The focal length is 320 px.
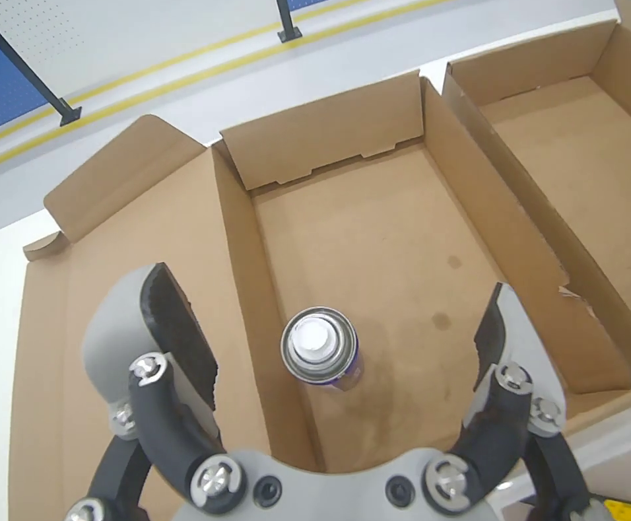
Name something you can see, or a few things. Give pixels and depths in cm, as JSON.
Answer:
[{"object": "cardboard box", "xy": [325, 171], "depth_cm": 34.8}, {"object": "upright spray can", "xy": [320, 352], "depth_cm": 16.1}]

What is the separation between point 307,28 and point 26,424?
7.547ft

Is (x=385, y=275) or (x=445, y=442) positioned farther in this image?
(x=385, y=275)

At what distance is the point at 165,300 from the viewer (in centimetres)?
10.9

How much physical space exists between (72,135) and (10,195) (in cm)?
48.5

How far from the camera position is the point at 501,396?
7.6 cm

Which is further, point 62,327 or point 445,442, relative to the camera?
point 62,327

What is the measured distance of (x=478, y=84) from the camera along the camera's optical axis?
0.327 metres

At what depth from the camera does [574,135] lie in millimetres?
318

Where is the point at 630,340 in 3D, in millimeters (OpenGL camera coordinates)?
(201, -51, -181)

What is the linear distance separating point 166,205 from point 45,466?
24.9cm

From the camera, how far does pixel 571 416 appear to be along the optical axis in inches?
6.62

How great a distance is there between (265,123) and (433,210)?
182 millimetres

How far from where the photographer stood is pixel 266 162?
0.323 meters

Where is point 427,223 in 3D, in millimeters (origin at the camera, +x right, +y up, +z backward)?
(108, 36, -301)

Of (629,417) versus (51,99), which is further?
(51,99)

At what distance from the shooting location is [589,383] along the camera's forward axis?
0.198m

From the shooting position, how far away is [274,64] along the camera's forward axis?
1.850 meters
